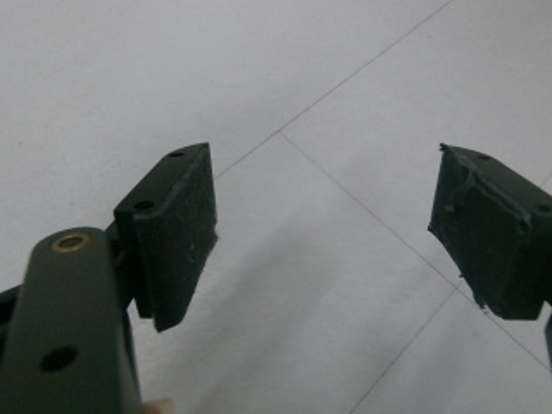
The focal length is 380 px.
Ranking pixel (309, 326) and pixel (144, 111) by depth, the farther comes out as pixel (144, 111).
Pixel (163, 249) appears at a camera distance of 82 mm.
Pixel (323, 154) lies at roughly 154 mm from the camera.
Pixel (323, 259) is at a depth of 135 mm.
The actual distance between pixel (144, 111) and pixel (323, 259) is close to 101 mm.
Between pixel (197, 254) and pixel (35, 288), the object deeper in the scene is pixel (197, 254).
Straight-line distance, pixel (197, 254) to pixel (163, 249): 19 mm.
